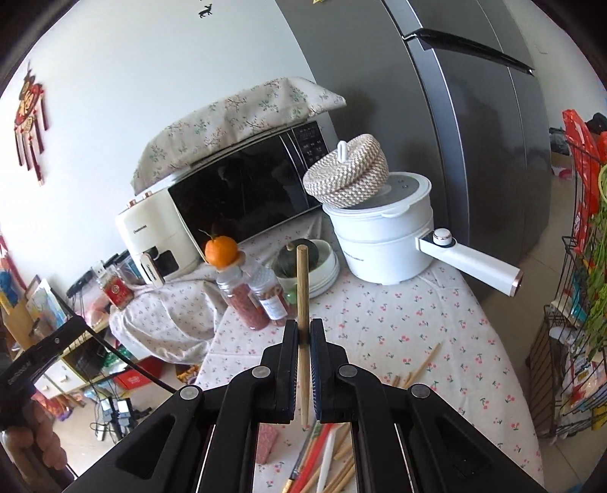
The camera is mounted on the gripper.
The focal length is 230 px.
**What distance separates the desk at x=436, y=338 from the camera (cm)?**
33.5 cm

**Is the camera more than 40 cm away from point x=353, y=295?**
yes

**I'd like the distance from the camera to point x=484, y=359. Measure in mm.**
259 mm

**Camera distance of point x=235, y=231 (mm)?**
635 mm

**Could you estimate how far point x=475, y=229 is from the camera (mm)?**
462 mm

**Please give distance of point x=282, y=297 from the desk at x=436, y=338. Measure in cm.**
30.5 cm

